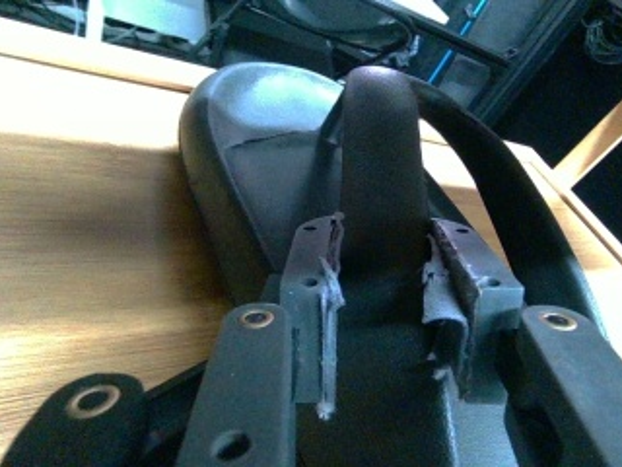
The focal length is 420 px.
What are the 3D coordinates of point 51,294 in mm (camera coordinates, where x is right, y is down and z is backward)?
(-68, 16, -117)

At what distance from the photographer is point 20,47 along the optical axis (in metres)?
0.178

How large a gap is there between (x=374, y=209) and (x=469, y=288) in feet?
0.150

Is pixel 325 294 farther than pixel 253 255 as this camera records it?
No

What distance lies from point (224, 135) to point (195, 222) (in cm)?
4.3

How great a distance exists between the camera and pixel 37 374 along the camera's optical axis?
0.104m

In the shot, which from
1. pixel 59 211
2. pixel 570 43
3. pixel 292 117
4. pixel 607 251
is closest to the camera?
pixel 59 211

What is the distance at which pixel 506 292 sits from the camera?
0.074 metres

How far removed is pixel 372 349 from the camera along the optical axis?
90 mm

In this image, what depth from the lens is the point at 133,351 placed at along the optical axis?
0.116 m

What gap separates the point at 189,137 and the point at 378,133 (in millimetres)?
71

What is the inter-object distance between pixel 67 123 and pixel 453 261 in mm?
147

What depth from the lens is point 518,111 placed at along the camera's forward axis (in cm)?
137.3

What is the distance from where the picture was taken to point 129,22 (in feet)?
4.220

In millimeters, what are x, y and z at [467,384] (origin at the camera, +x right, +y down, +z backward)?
(30, 29, -77)

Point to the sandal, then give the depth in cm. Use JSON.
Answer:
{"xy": [267, 146], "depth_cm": 19.3}

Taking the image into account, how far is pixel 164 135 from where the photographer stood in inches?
7.08

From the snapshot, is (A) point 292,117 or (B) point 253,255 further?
(A) point 292,117
